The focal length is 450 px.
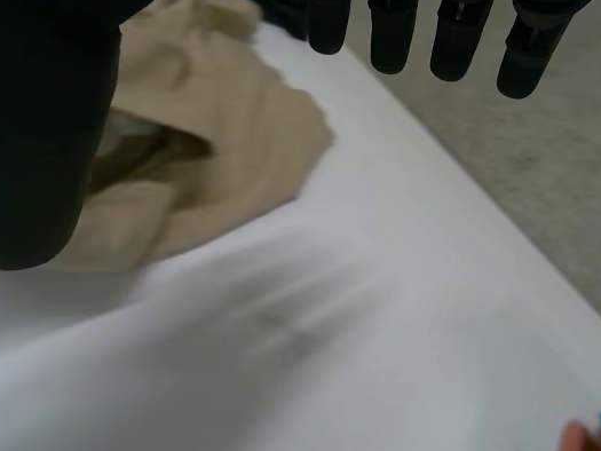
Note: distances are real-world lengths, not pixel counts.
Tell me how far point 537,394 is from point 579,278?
317 millimetres

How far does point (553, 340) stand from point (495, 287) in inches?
3.35

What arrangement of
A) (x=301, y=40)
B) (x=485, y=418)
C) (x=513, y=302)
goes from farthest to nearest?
(x=301, y=40), (x=513, y=302), (x=485, y=418)

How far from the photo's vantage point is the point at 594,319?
592 mm

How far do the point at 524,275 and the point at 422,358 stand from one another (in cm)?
28.6

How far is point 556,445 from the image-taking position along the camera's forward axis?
1.161 feet

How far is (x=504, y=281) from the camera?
1.643 feet

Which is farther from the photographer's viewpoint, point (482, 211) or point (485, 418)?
point (482, 211)

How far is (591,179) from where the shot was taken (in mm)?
600

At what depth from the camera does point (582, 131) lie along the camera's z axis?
0.596 m

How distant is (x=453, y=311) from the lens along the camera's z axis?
1.295 ft

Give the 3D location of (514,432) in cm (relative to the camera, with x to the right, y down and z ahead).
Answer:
(16.3, 15.7, 33.5)

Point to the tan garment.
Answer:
(203, 133)

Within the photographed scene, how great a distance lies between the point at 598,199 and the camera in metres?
0.600

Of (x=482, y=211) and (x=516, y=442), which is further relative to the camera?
(x=482, y=211)

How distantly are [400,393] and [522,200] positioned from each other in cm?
47.3

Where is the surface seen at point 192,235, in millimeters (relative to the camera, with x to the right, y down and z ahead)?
(-72, 7, 302)

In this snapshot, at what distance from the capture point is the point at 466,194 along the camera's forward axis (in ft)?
2.072
